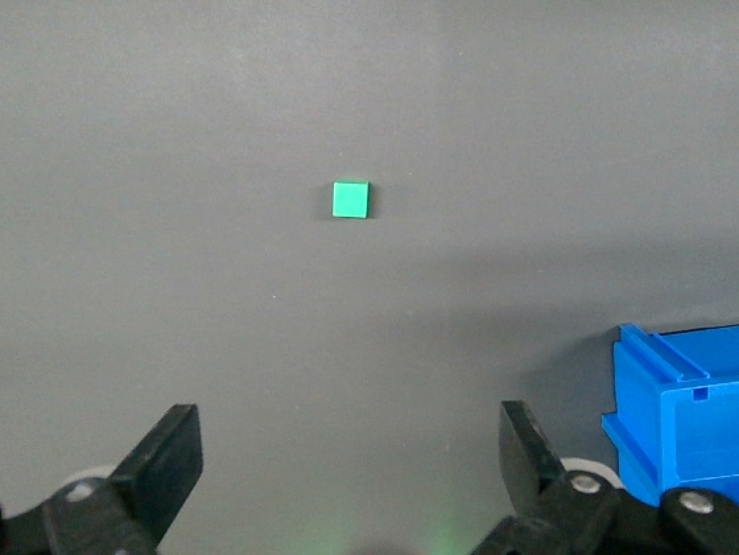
If the gripper were to line up with the green cube, would it shift left or right? Reply in plain English.
Answer: Left for the green cube.
Depth estimate for the green cube, please. In mm, please. No need to be exact. Reply in plain English.
Answer: 538 mm.
